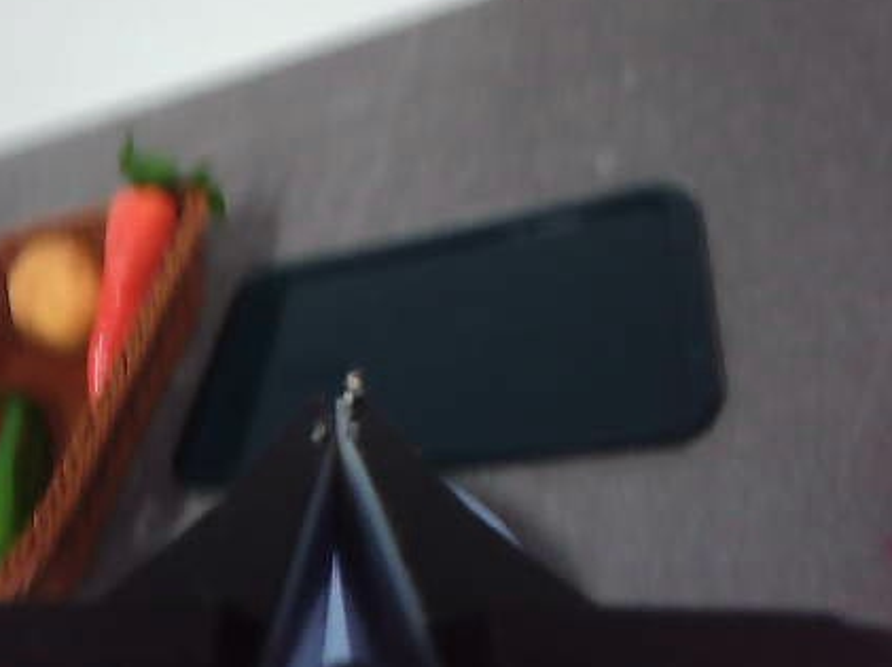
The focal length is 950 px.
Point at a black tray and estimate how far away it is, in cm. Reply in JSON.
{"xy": [490, 335], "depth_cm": 46.3}
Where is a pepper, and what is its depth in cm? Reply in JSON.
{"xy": [7, 481], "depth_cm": 48.0}
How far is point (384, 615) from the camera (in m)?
0.092
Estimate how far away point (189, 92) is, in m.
0.854
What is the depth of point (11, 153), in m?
0.924
